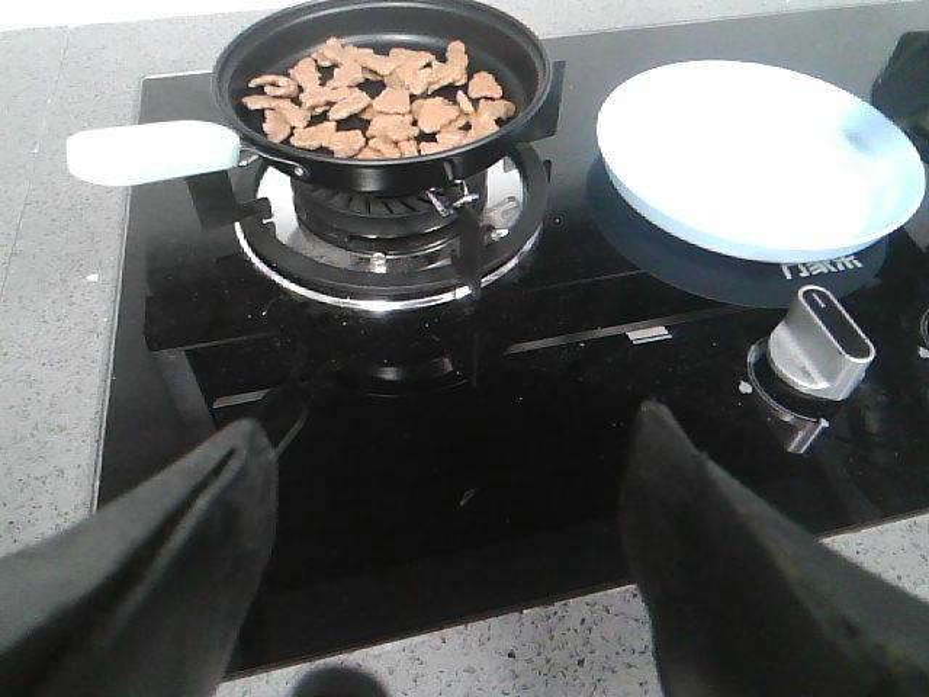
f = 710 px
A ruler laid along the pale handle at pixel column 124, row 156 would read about 63 mm.
